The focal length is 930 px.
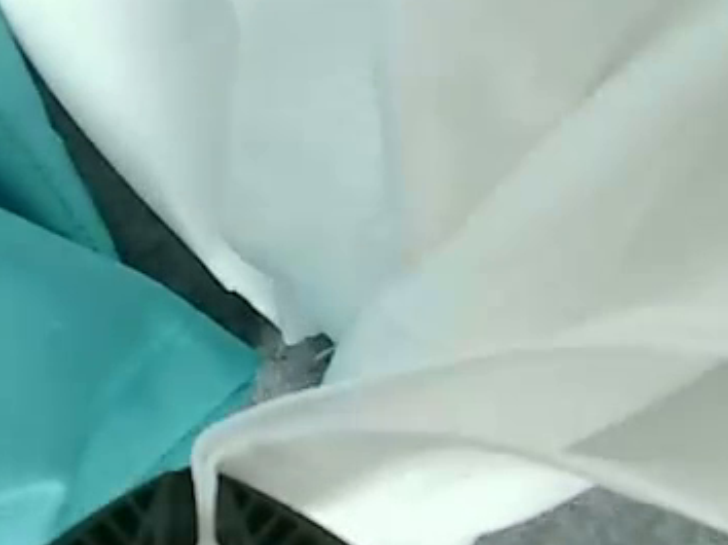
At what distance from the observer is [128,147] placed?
158mm

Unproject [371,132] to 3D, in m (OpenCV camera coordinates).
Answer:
(0.001, -0.023, 0.158)

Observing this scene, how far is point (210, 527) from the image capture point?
0.407 feet

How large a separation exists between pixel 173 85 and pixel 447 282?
5.6 cm

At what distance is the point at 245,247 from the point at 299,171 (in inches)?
0.63

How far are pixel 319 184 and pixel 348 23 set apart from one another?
0.026m

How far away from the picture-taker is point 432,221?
158mm

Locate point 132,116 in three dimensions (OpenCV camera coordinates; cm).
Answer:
(-3.9, -2.6, 15.5)

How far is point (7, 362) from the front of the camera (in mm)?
123

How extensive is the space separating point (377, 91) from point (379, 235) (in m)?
0.024

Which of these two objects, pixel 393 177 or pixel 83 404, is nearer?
pixel 83 404

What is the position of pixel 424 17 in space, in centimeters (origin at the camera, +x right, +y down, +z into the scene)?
(0.9, -4.1, 15.5)

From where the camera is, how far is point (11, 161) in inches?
5.76

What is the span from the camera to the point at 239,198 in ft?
0.529

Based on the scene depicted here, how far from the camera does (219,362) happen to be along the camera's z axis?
154mm

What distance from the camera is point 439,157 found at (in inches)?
6.22

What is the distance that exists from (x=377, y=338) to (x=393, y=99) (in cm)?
4.0

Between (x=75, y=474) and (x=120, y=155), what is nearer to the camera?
(x=75, y=474)

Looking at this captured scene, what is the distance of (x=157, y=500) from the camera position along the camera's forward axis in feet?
0.389

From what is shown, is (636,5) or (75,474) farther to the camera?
(636,5)
